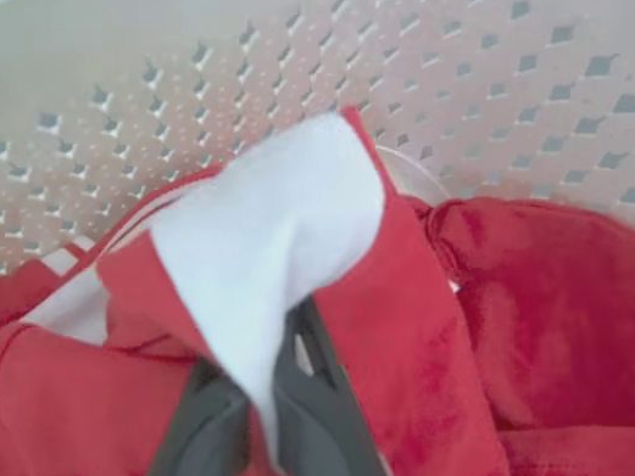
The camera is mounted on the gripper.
Compare point (463, 139) with point (549, 43): which one is closer to the camera?
Answer:
Point (549, 43).
What's the camera depth reading for point (586, 258)?
Answer:
17.4 cm.
Find the depth of point (546, 301).
Answer:
17.8 cm.
How far off is point (463, 139) from point (390, 26)?
Answer:
4.8 cm.
